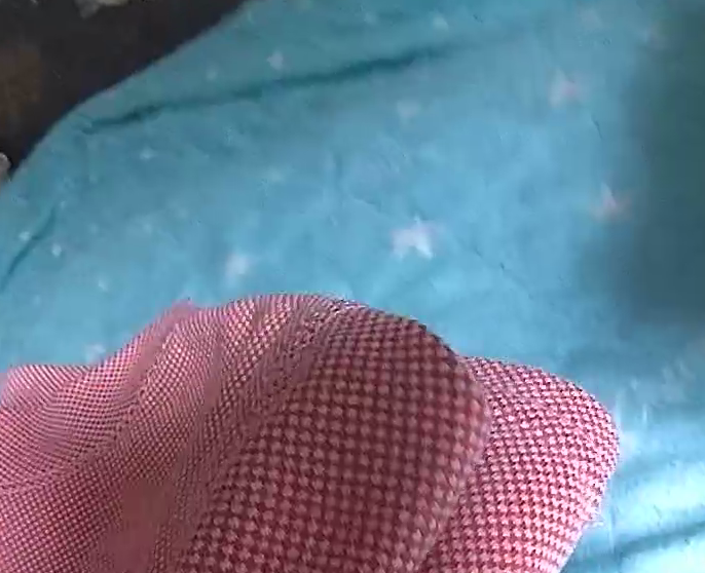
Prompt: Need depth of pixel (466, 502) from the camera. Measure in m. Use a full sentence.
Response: Pixel (466, 502) has a depth from the camera of 0.078 m.

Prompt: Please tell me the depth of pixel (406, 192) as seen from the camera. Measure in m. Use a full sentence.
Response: Measured from the camera, pixel (406, 192) is 0.322 m away.

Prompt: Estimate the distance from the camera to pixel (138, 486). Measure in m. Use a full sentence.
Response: From the look of it, pixel (138, 486) is 0.131 m from the camera.

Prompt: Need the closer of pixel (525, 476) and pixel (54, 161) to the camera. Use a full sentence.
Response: Of pixel (525, 476) and pixel (54, 161), the lower depth value goes to pixel (525, 476).

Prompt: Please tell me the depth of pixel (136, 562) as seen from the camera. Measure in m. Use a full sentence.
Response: The camera sees pixel (136, 562) at a depth of 0.123 m.

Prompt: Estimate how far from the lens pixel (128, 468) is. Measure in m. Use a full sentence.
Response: Looking through the camera, pixel (128, 468) is about 0.135 m away.

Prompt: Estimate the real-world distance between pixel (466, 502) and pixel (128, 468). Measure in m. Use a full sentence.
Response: The estimated distance from pixel (128, 468) to pixel (466, 502) is 0.088 m.

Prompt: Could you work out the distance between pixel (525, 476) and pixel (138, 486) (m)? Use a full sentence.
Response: The distance from pixel (525, 476) to pixel (138, 486) is 0.090 m.

